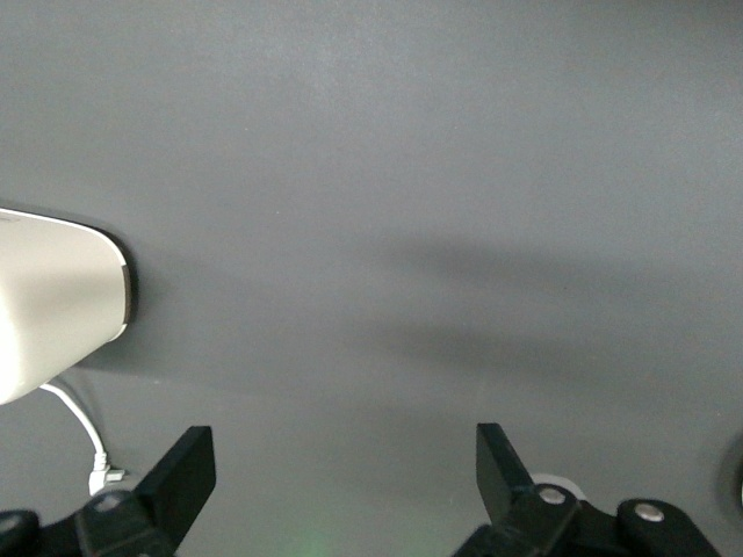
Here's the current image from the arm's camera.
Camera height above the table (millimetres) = 451
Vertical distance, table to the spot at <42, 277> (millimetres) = 115
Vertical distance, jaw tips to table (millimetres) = 317
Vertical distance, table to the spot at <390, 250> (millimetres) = 0
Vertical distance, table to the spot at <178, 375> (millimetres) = 0
